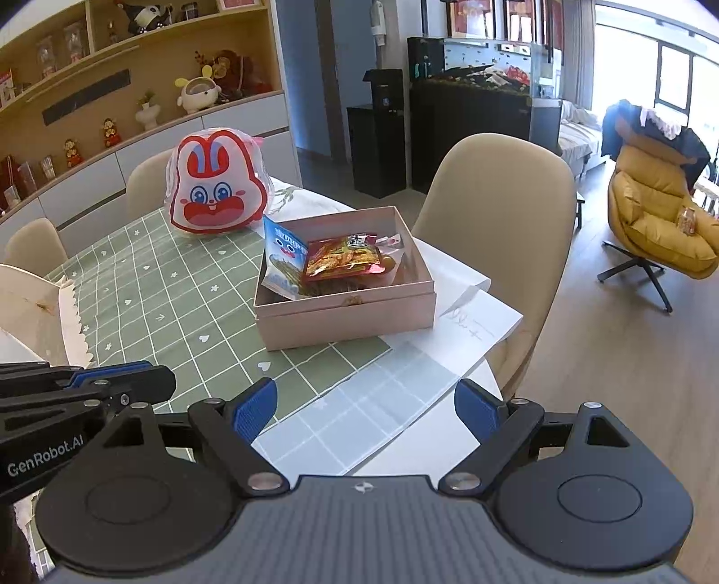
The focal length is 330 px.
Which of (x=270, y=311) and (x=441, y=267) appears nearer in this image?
(x=270, y=311)

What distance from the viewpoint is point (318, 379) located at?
0.350 m

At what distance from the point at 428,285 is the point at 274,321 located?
0.172 m

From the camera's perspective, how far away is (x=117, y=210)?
3.761 ft

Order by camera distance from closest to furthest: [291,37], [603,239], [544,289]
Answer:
[544,289] < [603,239] < [291,37]

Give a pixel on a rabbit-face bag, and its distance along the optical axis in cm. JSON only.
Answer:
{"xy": [213, 189], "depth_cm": 55.7}

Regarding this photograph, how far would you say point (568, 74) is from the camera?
119.34 inches

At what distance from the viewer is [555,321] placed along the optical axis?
4.673 feet

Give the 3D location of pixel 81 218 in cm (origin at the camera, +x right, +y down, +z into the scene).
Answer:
(-123.3, -37.5, 104.8)

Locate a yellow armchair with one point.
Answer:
[665, 211]

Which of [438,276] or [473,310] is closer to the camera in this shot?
[473,310]

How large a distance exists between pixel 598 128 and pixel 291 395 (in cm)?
465.7

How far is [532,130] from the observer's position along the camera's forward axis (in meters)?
1.577

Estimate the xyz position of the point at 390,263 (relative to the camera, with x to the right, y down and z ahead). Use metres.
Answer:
(0.034, -0.050, 0.408)

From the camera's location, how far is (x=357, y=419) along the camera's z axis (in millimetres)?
313

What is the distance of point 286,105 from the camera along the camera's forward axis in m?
1.422

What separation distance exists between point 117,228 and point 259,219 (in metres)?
1.062

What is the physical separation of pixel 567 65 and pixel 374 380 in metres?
4.961

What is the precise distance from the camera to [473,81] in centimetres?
171.6

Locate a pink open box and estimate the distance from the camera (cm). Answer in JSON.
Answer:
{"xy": [345, 321], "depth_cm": 37.3}
